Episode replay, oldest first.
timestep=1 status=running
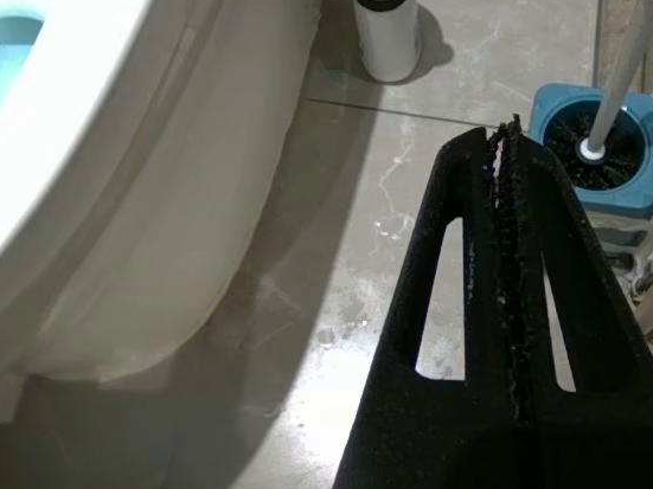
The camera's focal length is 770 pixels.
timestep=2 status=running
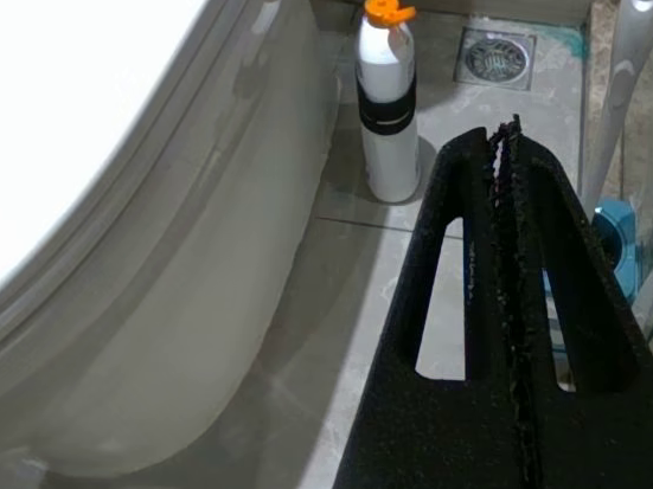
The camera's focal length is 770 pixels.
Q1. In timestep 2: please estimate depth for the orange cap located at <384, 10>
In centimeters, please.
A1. 62.9

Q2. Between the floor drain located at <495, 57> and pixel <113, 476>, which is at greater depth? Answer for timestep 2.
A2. floor drain located at <495, 57>

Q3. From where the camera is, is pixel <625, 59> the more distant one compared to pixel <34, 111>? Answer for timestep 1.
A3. yes

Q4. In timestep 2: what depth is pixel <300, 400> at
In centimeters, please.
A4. 72.7

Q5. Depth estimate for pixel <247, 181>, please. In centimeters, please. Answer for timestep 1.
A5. 69.0

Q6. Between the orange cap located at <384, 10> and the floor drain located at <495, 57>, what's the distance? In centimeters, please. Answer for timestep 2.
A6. 34.4

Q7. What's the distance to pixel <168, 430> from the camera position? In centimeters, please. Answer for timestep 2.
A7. 66.8

